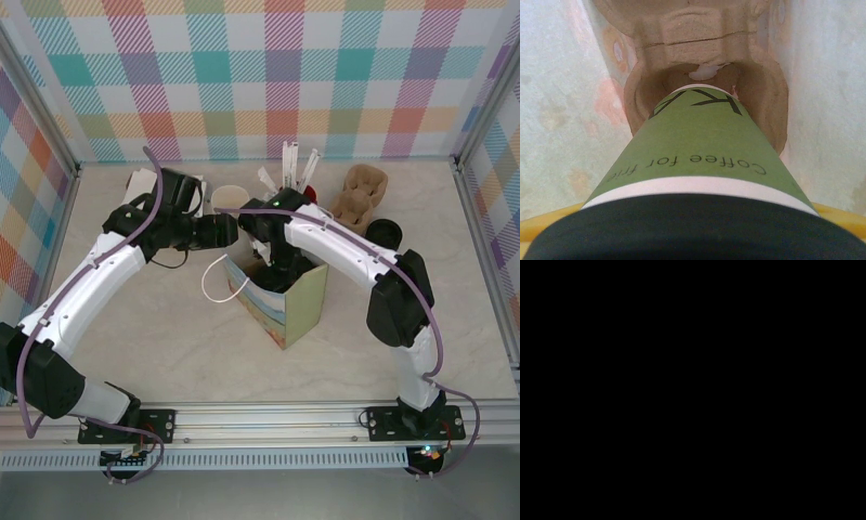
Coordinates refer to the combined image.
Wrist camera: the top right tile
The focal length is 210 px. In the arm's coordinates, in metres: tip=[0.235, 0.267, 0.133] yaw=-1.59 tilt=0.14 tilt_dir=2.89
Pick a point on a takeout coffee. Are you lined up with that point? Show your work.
Takeout coffee: pixel (693, 157)
Spot straight below the gripper: (696, 94)
Gap right in the picture ~ 0.000 m
Gap up in the picture ~ 0.037 m, ignoring height (the point only appears below the landing spot because of the viewpoint)
Picture right, in the arm's axes = (cos(yaw), sin(yaw)) = (cos(-1.59), sin(-1.59)) = (-0.019, -1.000)
Picture up, in the arm's axes = (-sin(yaw), cos(yaw)) = (1.000, -0.019)
Move = gap right * picture right + gap up * picture up = 0.000 * (-0.019, -1.000) + 0.037 * (1.000, -0.019) = (0.037, -0.001) m
Target = tip + move = (0.235, 0.267) + (0.037, -0.001) = (0.272, 0.266) m
Distance to move = sqrt(0.037**2 + (-0.001)**2) = 0.037 m
Lined up (within 0.02 m)? 0.037 >= 0.02, so no
